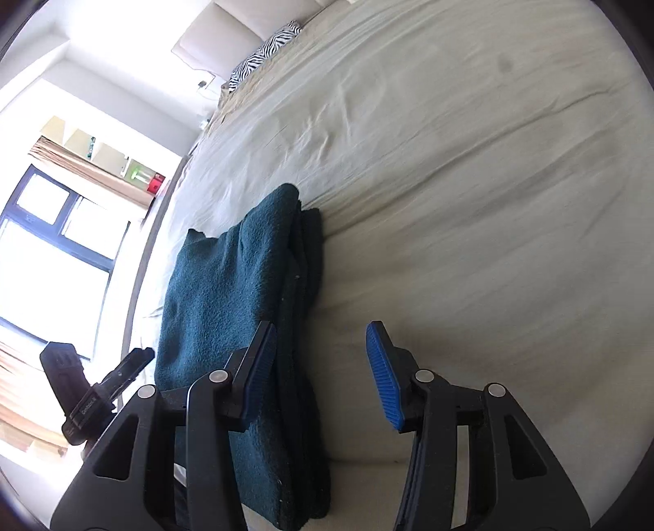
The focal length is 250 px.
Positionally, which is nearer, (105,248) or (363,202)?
(363,202)

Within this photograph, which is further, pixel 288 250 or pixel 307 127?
pixel 307 127

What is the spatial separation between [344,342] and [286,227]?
0.278 feet

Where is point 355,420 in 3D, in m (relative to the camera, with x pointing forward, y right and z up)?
(0.116, 0.018, -0.083)

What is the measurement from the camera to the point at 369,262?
0.155 meters

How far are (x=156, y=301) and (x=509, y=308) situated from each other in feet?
1.980

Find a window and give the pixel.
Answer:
[53,245]

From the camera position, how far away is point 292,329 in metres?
0.147

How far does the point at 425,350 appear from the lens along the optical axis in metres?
0.110

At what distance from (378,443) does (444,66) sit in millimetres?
339

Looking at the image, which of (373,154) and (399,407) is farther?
(373,154)

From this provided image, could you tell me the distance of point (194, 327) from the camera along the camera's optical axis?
0.205 m

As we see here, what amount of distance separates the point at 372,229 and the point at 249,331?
10.3 centimetres

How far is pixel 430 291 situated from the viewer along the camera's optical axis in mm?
122

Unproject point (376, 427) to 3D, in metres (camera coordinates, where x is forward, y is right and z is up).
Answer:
(0.108, 0.028, -0.084)

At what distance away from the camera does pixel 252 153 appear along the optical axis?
0.419 meters

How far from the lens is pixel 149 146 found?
158.0cm

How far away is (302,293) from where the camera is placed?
164 millimetres
